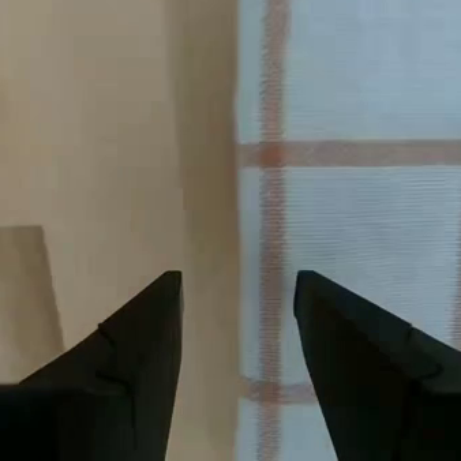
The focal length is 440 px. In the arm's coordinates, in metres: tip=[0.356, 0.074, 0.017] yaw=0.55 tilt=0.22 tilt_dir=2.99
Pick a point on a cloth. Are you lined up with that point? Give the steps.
Cloth: pixel (439, 100)
Spot straight below the gripper: (249, 258)
Gap right in the image ≈ 0.050 m
Gap up in the image ≈ 0.047 m
Image right, in the arm's axes = (cos(yaw), sin(yaw)) = (cos(0.55), sin(0.55)) = (0.853, 0.523)
Image up, in the arm's axes = (-sin(yaw), cos(yaw)) = (-0.523, 0.853)
Move = gap right × image right + gap up × image up = 0.050 × (0.853, 0.523) + 0.047 × (-0.523, 0.853) = (0.018, 0.066) m
Target = tip + move = (0.356, 0.074) + (0.018, 0.066) = (0.374, 0.140) m
Distance to move = √(0.018² + 0.066²) = 0.068 m
Lined up (within 0.02 m)? 0.068 ≥ 0.02, so no
